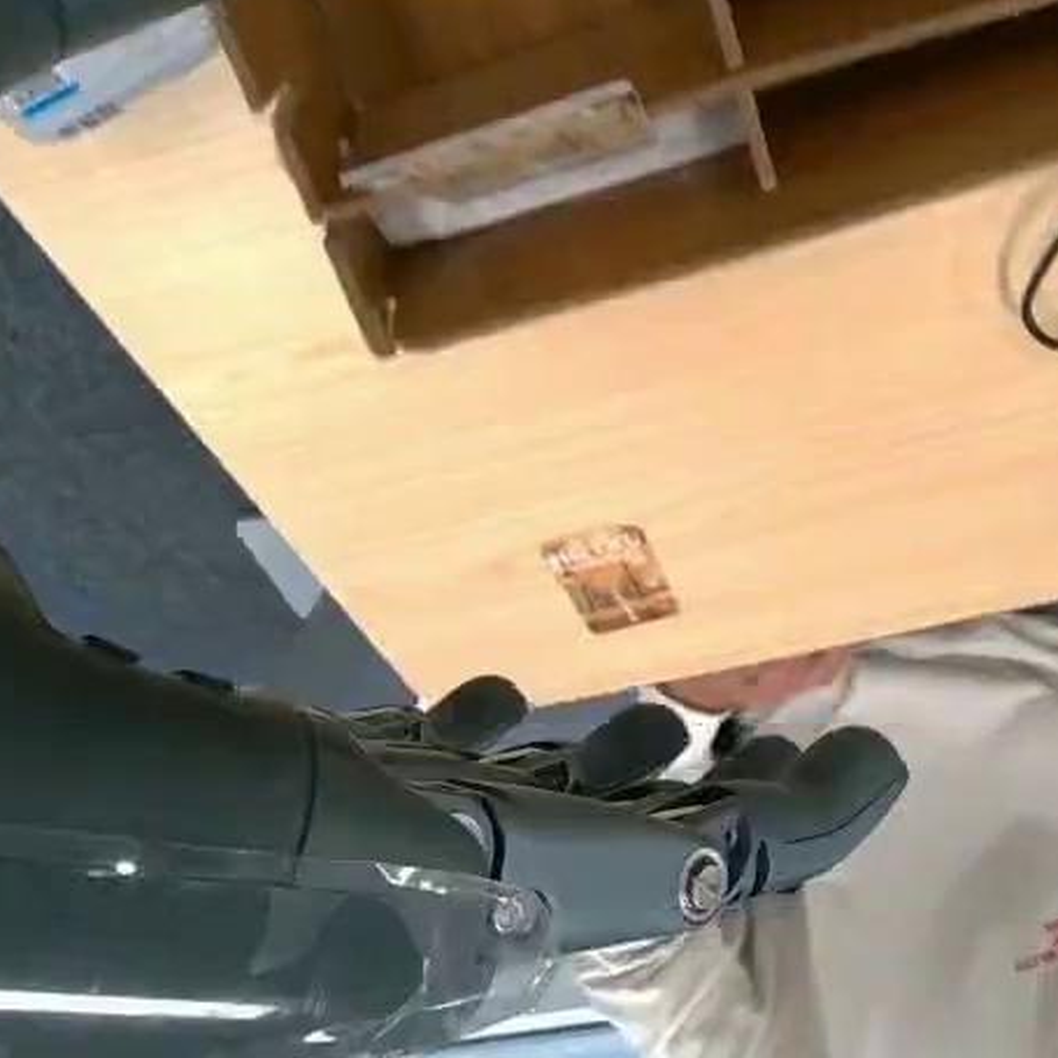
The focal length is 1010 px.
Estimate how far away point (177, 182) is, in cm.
35.7
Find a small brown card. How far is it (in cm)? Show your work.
Location: (605, 577)
Edge pixels: (570, 597), (656, 556)
Apparent size = √((656 − 570)² + (597 − 556)²) = 95 px
Physical size ≈ 5.5 cm
Depth = focal length × physical size / apparent size = 1010 × 5.5 / 95 = 58.5 cm
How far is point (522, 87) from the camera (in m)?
0.25
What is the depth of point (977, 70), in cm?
24.0
